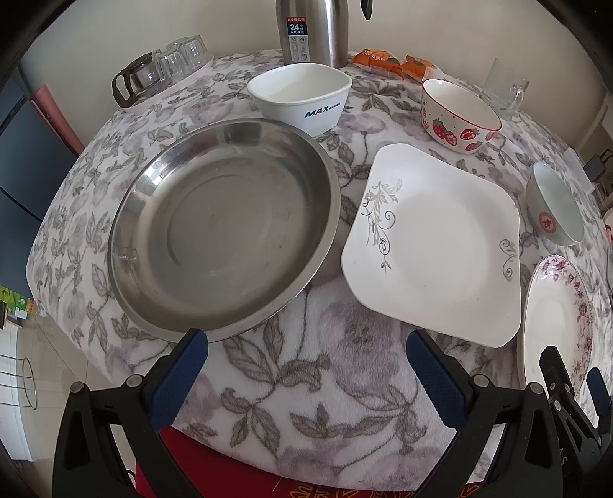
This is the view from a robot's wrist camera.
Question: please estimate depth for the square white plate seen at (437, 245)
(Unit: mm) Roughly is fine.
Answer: 187mm from the camera.

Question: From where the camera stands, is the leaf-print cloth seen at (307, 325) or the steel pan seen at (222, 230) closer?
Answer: Looks like the leaf-print cloth.

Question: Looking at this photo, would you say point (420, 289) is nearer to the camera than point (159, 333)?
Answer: no

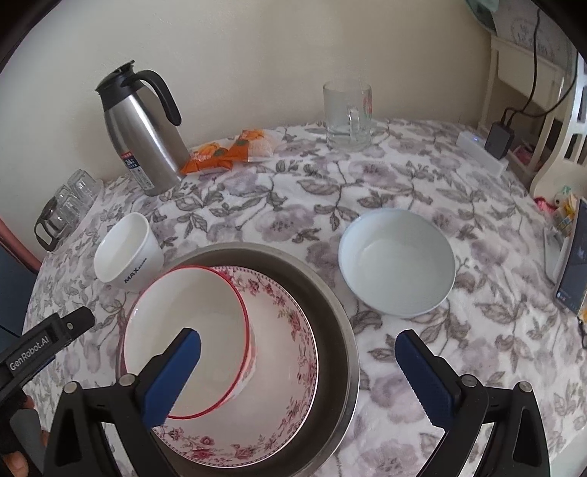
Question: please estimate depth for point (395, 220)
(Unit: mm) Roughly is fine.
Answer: 231mm from the camera.

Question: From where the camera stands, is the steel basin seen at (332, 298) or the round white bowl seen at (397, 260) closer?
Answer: Looks like the steel basin.

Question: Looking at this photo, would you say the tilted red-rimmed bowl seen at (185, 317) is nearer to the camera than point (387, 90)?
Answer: yes

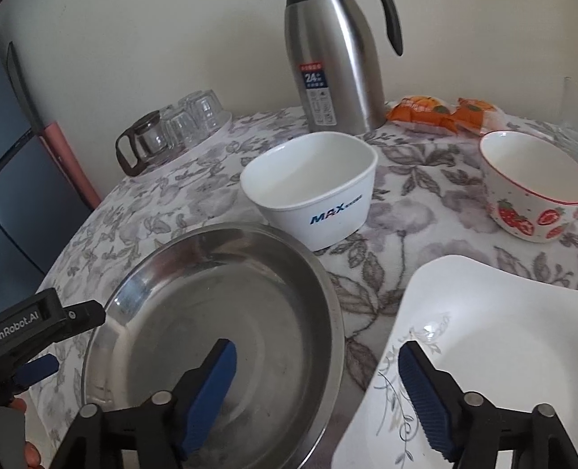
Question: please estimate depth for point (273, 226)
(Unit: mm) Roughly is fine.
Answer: 226mm from the camera.

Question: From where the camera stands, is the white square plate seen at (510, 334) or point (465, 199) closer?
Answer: Looks like the white square plate seen at (510, 334).

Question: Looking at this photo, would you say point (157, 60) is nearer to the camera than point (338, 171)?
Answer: no

